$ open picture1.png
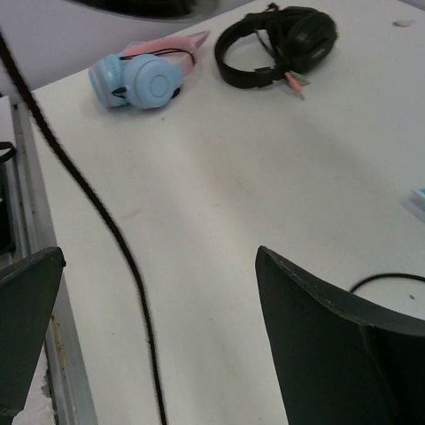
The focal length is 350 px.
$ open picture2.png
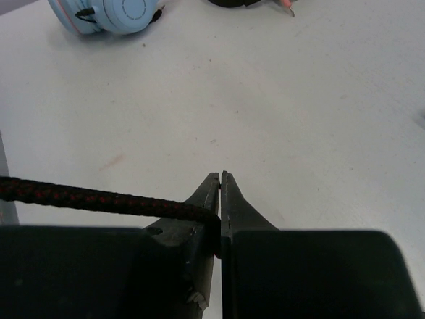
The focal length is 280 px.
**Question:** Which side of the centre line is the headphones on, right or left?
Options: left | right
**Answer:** left

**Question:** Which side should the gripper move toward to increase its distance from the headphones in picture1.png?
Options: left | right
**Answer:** right

